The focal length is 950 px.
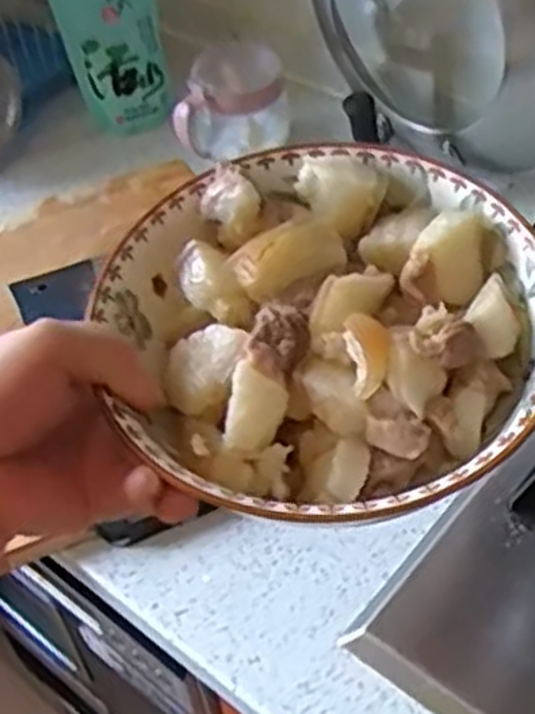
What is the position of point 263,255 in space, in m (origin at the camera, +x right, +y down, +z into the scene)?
(-0.001, -0.040, 0.373)

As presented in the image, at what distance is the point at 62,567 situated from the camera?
0.658m

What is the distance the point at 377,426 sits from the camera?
1.104 ft

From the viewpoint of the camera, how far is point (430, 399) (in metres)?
0.341

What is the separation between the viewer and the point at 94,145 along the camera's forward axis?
104.6 centimetres

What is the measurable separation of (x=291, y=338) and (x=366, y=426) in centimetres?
4.3

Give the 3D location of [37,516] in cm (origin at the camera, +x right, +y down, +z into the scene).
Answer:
(-8.1, 5.6, 33.8)

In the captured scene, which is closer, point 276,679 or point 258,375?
point 258,375

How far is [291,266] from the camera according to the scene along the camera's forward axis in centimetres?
37.8

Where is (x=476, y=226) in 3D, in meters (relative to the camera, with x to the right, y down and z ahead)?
(0.085, -0.053, 0.382)

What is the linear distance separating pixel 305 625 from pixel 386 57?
0.627 meters

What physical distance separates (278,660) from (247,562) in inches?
2.84

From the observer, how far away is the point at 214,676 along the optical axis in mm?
591

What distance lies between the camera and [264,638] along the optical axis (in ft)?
1.981

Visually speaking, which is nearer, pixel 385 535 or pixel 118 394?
pixel 118 394

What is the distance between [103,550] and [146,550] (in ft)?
0.103

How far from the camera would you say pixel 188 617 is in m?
0.620

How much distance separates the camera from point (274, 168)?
1.344 feet

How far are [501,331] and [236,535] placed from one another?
1.130 ft

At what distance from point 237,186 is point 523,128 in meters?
0.489
